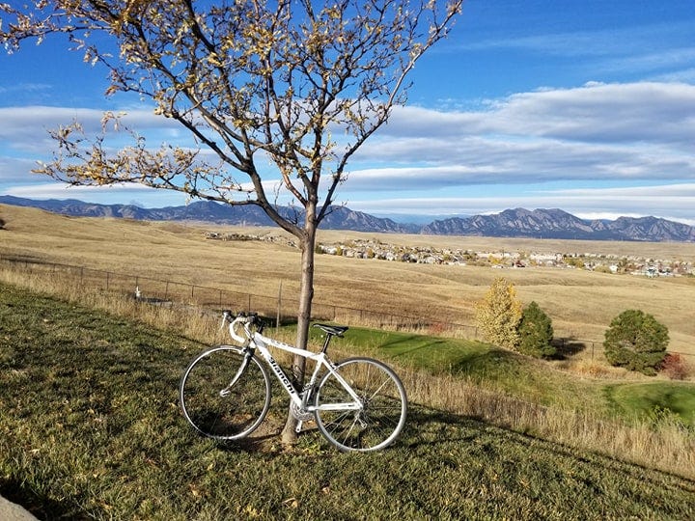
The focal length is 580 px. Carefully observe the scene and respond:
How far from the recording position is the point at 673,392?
73.6 feet

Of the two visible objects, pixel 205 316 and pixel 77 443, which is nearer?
pixel 77 443

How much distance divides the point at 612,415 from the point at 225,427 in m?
15.6

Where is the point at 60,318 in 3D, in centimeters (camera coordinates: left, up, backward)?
(697, -142, -1405)

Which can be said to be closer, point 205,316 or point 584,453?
point 584,453

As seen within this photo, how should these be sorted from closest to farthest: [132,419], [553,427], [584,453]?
[132,419] → [584,453] → [553,427]

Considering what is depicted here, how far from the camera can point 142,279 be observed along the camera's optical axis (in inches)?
2192

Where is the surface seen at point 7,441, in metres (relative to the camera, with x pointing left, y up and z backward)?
(3.47, -1.84, -5.90)

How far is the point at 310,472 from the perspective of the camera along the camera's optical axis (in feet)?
19.5

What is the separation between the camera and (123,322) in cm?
1548

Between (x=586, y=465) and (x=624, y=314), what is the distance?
150 feet

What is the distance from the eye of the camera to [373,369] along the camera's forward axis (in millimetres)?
7047

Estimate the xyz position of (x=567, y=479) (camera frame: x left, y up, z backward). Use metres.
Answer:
(-2.47, -2.46, -6.51)

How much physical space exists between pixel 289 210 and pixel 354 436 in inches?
116

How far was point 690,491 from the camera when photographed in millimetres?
7254

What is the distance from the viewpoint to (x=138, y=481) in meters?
5.34

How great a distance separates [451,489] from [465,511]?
483mm

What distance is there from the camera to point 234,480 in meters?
5.60

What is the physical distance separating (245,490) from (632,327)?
46.6 meters

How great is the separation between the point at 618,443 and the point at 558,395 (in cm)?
1306

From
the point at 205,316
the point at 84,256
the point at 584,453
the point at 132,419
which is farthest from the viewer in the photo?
the point at 84,256

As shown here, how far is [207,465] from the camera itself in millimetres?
5887

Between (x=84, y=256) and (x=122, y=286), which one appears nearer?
(x=122, y=286)
